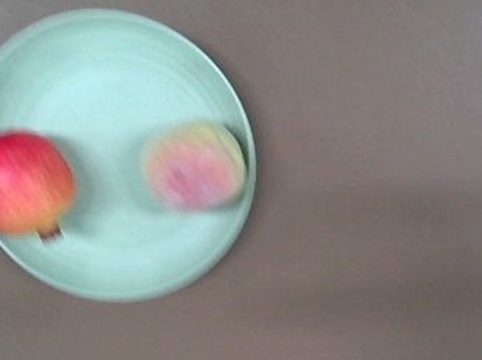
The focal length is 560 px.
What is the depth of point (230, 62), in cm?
45.2
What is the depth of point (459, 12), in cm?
45.3
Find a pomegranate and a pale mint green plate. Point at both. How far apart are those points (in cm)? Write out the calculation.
Pomegranate: at (18, 180), depth ≈ 40.8 cm
Pale mint green plate: at (99, 80), depth ≈ 44.6 cm
Difference across the image ≈ 9.7 cm
Depth difference = 44.6 - 40.8 = 3.8 cm
Straight-line distance = √(difference across the image² + depth difference²) = √(9.7² + 3.8²) = 10.4 cm
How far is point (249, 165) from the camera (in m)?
0.451
